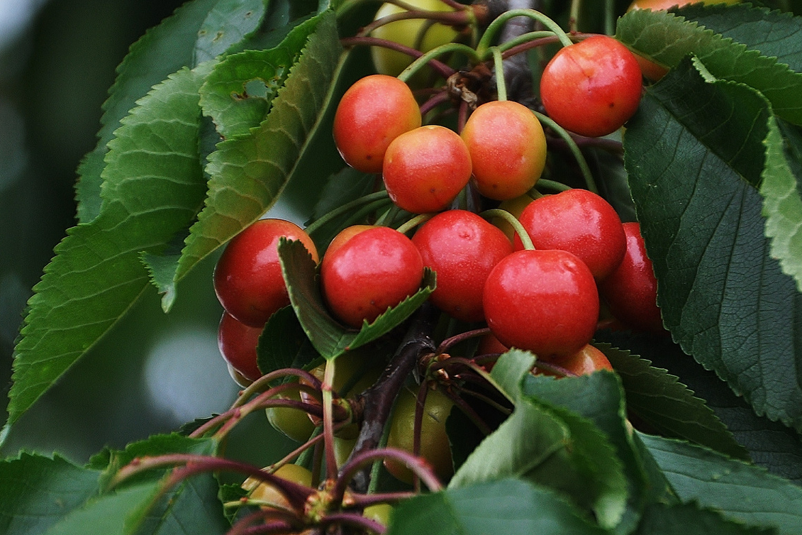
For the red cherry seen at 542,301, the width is 1.8 centimeters.
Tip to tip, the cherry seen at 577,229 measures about 1.8 centimeters.
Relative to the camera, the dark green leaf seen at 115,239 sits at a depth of 22.0 centimeters.
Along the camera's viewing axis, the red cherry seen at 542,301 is 20.7 centimeters out.
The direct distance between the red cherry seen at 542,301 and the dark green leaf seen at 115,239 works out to 7.1 centimeters.
